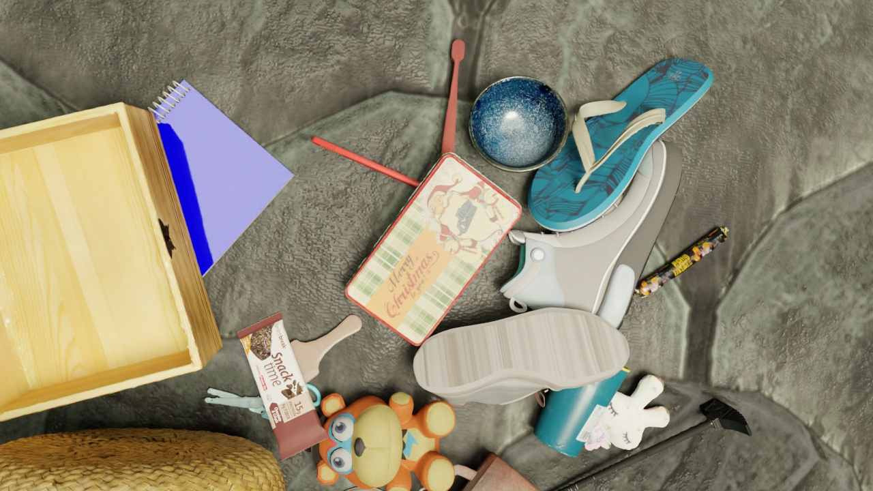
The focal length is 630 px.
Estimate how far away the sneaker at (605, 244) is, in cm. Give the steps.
Edge pixels: (658, 140), (586, 311)
Physical size across the line of sight ≈ 22.2 cm
Size in the image = √((658 − 586)² + (311 − 140)²) = 186 px
Depth = focal length × physical size / size in the image = 630 × 22.2 / 186 = 75.2 cm
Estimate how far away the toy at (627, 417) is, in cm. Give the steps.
Edge pixels: (584, 445), (664, 388)
Physical size across the line of sight ≈ 12.1 cm
Size in the image = √((664 − 584)² + (445 − 388)²) = 98 px
Depth = focal length × physical size / size in the image = 630 × 12.1 / 98 = 77.8 cm
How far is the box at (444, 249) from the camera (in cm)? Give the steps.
Edge pixels: (486, 178), (379, 321)
Physical size across the line of sight ≈ 20.6 cm
Size in the image = √((486 − 379)² + (321 − 178)²) = 179 px
Depth = focal length × physical size / size in the image = 630 × 20.6 / 179 = 72.5 cm
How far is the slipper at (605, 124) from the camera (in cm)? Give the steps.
Edge pixels: (677, 57), (539, 225)
Physical size across the line of sight ≈ 25.5 cm
Size in the image = √((677 − 539)² + (225 − 57)²) = 217 px
Depth = focal length × physical size / size in the image = 630 × 25.5 / 217 = 74.0 cm
